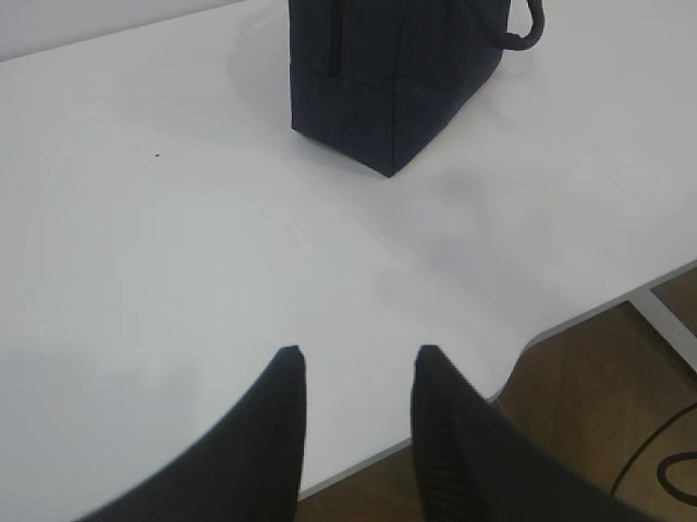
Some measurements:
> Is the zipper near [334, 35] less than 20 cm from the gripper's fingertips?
No
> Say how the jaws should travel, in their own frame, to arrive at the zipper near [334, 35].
Left by 1.6 cm; up by 7.7 cm; forward by 36.4 cm
